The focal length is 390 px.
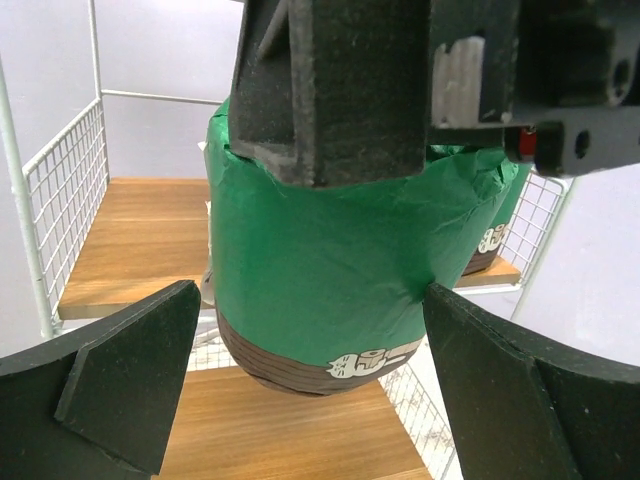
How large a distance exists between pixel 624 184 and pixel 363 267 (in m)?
0.474

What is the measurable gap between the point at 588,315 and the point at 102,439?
0.582 m

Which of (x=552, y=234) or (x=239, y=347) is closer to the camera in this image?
(x=239, y=347)

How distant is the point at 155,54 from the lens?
376 mm

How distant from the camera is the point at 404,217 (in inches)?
4.65

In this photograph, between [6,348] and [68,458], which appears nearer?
[68,458]

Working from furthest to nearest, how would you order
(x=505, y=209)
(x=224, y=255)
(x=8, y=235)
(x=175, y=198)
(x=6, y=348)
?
(x=6, y=348) > (x=8, y=235) > (x=175, y=198) > (x=505, y=209) > (x=224, y=255)

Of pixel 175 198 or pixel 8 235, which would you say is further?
pixel 8 235

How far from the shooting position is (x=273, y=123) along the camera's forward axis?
0.087 m

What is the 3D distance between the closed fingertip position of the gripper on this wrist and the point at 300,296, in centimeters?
1.9

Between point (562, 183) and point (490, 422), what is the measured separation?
0.222 meters

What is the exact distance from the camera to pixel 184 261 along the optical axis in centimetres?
23.7

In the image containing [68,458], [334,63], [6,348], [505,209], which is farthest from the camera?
[6,348]

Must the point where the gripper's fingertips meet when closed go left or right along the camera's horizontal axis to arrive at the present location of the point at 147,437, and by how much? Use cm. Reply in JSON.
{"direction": "left", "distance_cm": 4.3}

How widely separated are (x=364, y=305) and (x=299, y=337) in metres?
0.026

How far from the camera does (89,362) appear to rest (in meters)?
0.082

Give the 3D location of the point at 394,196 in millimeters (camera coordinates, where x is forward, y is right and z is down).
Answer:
(112, 21, -14)

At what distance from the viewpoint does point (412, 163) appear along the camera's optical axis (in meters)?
0.055

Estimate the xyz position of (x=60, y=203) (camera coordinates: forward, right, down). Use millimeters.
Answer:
(203, -137, -22)

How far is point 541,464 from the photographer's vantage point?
0.234ft

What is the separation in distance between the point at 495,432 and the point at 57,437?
0.293 feet

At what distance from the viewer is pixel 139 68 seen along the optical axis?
374 mm

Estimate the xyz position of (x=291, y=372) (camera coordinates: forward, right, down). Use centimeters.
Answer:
(14.4, -1.1, 4.7)

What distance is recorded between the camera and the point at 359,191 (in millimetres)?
110

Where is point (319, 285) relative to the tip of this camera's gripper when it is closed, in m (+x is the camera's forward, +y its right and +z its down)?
(-0.021, 0.005, -0.005)

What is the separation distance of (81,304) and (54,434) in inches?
5.44

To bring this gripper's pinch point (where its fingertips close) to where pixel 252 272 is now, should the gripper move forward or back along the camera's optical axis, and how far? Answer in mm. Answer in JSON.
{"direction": "back", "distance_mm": 23}
